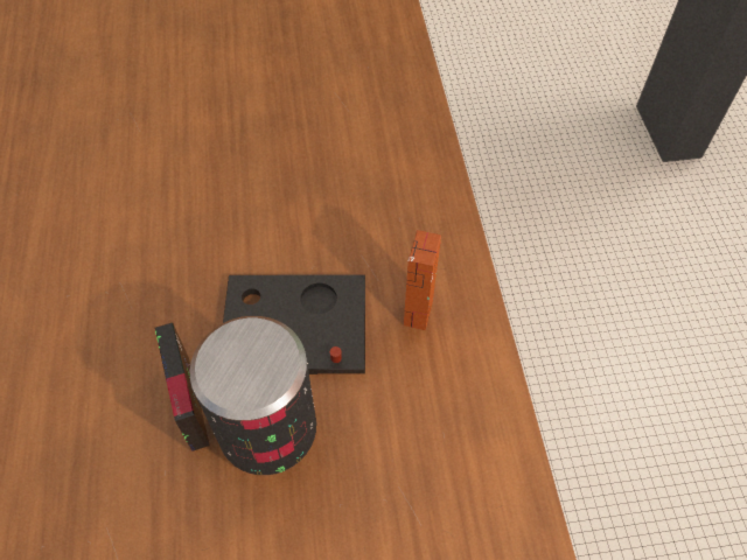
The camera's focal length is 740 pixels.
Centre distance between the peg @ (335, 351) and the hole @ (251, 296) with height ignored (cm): 9.2
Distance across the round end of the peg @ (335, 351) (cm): 0.9
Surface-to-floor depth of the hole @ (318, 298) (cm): 0.5
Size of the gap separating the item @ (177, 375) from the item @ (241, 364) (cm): 0.7
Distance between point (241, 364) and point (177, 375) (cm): 7.6
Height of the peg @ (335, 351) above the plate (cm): 1.1
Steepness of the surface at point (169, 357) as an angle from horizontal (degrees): 0
